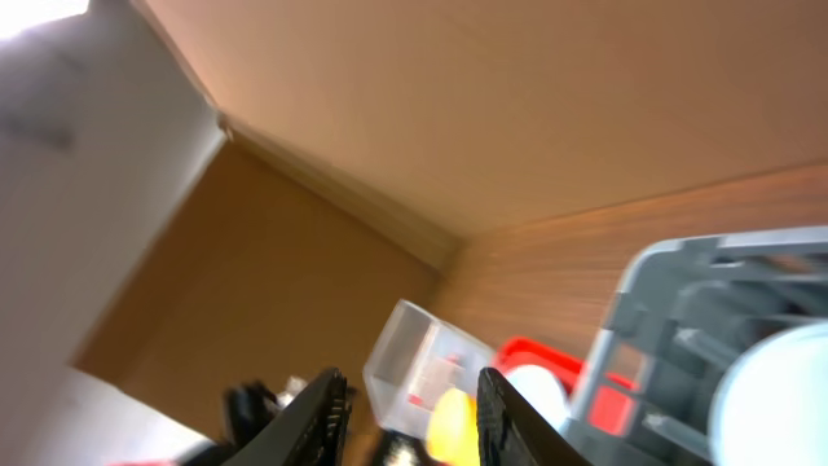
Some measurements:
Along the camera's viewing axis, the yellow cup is 18 inches out.
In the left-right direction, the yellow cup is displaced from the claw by 2 inches right.
